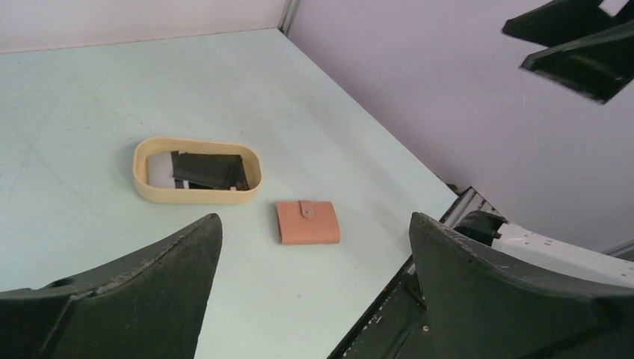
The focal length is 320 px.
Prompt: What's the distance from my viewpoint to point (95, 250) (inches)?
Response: 16.0 inches

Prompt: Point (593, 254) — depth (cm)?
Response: 44.8 centimetres

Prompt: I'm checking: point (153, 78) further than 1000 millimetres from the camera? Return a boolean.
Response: false

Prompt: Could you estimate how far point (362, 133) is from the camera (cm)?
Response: 78.9 centimetres

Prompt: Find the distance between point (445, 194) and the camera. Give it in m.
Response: 0.777 metres

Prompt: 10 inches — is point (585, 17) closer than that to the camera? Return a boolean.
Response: false

